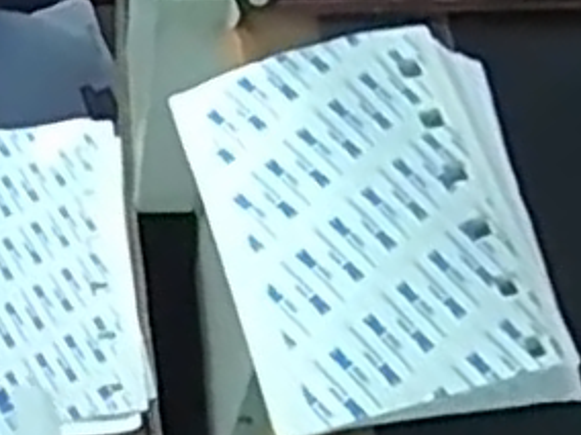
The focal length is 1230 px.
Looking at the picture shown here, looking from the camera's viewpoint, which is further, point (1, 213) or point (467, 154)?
point (1, 213)

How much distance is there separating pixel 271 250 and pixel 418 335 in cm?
9.2

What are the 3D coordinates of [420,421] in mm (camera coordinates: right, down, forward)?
(70, 111, 692)

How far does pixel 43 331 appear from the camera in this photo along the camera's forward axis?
3.145 feet

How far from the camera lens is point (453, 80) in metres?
0.76

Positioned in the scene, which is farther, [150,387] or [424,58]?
[150,387]

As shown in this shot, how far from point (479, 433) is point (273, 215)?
0.17 metres

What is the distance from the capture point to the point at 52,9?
129.3 centimetres

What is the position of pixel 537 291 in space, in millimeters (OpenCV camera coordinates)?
(134, 40, 696)

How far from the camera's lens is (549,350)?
0.68 metres

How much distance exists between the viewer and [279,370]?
25.92 inches

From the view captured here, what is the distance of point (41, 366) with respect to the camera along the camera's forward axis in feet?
3.10

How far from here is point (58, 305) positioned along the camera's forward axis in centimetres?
97.1

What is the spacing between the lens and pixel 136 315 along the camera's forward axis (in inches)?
38.25

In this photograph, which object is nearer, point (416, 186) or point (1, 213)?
point (416, 186)

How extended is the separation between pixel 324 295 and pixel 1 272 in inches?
15.25

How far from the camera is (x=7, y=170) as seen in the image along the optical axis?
3.321 feet

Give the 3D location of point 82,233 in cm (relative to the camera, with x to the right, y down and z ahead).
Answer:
(-17.0, 1.4, 100.2)

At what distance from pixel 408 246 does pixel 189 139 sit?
14.2 centimetres

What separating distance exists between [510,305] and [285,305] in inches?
4.80

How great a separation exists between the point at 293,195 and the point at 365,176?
4.3cm
